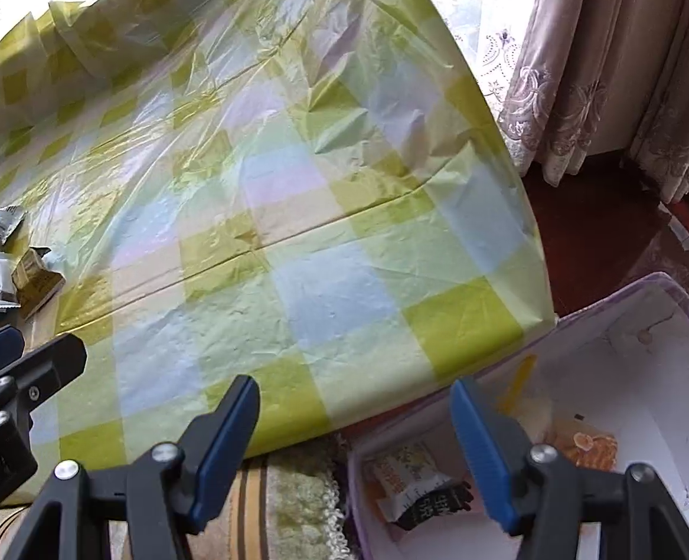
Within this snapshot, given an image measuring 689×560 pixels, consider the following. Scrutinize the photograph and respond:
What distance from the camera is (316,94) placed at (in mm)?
293

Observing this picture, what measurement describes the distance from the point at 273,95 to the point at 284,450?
301 millimetres

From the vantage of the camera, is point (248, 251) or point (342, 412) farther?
point (248, 251)

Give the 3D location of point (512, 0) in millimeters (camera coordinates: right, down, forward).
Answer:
(469, -808, 727)

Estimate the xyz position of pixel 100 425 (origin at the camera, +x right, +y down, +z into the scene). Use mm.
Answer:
(-141, 82, 162)

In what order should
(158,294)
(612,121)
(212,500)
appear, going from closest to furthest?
(212,500), (158,294), (612,121)

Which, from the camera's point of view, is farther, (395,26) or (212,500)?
(395,26)

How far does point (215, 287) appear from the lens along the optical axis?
0.210 m

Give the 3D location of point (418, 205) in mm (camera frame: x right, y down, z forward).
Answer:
(49, -50, 232)

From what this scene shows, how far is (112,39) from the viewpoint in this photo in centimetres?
39.1

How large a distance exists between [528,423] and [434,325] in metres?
0.121

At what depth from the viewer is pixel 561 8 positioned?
54.9cm

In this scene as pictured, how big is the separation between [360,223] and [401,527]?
22.6cm

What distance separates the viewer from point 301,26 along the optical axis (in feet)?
1.009

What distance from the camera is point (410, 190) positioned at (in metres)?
0.238

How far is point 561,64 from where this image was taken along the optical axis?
67.8cm

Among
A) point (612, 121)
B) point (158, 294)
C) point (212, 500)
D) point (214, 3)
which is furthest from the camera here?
point (612, 121)

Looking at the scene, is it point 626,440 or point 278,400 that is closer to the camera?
point 278,400

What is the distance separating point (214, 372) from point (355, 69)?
0.250 meters

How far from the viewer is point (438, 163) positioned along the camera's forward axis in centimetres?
22.9

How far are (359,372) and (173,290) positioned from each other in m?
0.126

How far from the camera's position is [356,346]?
0.183 meters
